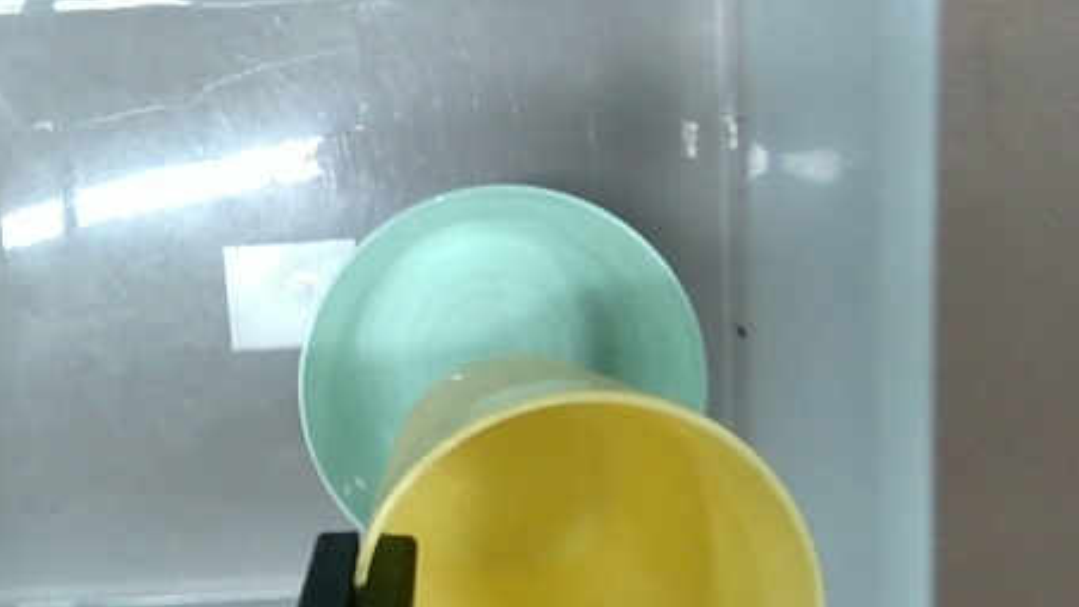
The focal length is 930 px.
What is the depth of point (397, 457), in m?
0.189
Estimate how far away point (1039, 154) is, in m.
0.310
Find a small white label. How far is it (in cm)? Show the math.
Pixel: (282, 292)
Edge pixels: (288, 244), (295, 349)
Span in the image = sqrt((295 - 288)^2 + (349 - 244)^2) = 105 px
Real span ≈ 3.6 cm
Distance = focal length * real span / span in the image = 930 * 3.6 / 105 = 31.9 cm
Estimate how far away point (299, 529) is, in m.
0.327
